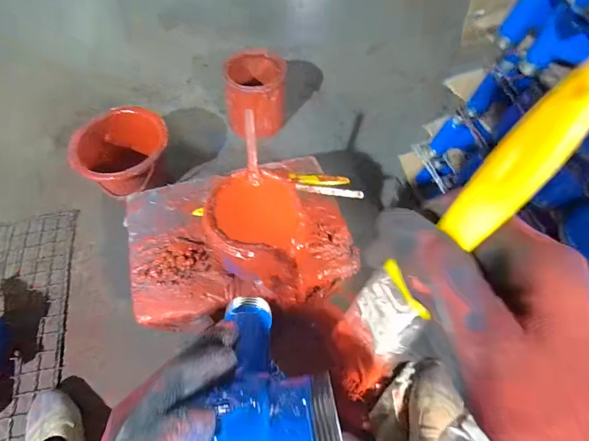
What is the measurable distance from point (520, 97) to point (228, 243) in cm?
44.2

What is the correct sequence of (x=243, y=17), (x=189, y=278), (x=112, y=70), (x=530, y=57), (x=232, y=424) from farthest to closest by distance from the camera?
(x=243, y=17), (x=112, y=70), (x=189, y=278), (x=530, y=57), (x=232, y=424)

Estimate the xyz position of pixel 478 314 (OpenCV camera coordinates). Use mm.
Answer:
(68, 35, 138)

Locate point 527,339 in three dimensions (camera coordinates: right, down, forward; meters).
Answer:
(0.085, 0.044, 0.138)

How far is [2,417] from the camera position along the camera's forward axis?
62.6 cm

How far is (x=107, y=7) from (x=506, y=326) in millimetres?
1626

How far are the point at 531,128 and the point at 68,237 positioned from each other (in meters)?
0.98

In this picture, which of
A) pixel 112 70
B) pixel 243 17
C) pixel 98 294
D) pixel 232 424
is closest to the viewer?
pixel 232 424

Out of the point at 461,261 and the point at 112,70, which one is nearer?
the point at 461,261

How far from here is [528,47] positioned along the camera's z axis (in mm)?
473

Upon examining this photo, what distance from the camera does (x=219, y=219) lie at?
1.643 feet

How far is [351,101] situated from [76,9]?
41.08 inches

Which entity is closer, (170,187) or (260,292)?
(260,292)

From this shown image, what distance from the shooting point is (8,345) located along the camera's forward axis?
67.1 centimetres

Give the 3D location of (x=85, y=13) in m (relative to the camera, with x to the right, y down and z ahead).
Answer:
(-0.778, -0.766, 1.242)

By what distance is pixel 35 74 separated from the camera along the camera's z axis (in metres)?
1.12

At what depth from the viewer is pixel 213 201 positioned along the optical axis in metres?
0.51

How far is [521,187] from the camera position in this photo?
5.54 inches

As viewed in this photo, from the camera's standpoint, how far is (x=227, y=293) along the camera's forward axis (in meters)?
0.57

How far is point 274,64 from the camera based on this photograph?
92.1 cm

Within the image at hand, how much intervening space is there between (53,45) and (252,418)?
4.665 feet

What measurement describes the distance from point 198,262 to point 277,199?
0.623 ft

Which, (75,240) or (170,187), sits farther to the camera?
(75,240)
